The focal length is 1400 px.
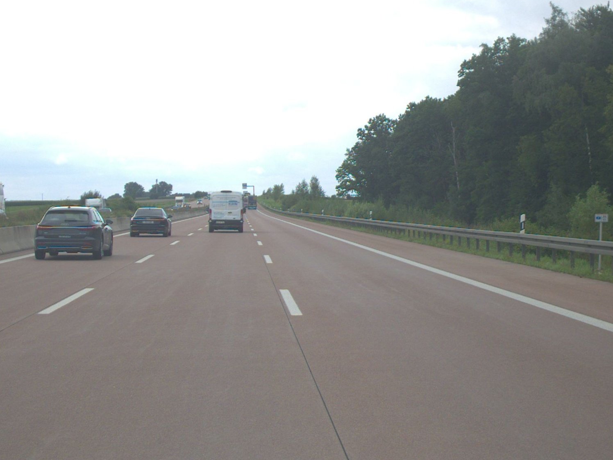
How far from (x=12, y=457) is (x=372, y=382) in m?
4.39

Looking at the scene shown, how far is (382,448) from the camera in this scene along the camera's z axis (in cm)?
892

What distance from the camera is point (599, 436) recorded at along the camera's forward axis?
30.9 feet

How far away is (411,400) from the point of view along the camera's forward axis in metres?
11.1

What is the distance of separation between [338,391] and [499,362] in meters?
2.74

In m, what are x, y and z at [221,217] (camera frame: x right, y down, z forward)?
(-4.86, -0.70, 79.76)

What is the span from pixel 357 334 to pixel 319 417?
6618mm

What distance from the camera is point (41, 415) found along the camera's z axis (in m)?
10.1

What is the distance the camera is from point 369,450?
889cm

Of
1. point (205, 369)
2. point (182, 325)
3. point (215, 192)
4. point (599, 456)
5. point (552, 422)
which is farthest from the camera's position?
point (215, 192)

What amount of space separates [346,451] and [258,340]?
7194mm

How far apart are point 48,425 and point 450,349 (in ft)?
20.6

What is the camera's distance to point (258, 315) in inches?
765

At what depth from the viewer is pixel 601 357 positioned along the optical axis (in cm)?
1441

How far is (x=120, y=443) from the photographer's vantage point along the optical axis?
906cm

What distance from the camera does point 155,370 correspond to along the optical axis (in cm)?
1302

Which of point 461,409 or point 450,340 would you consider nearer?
point 461,409

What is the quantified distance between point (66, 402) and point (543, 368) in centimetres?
483

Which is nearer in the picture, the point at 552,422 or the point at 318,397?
the point at 552,422

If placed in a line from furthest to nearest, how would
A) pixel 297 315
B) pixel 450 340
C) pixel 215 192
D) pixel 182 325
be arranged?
pixel 215 192
pixel 297 315
pixel 182 325
pixel 450 340

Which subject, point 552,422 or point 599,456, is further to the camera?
point 552,422

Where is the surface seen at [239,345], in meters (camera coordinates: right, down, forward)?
(-0.73, 1.25, 15.27)

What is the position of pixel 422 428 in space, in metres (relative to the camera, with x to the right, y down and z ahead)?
(0.80, 1.36, 9.76)
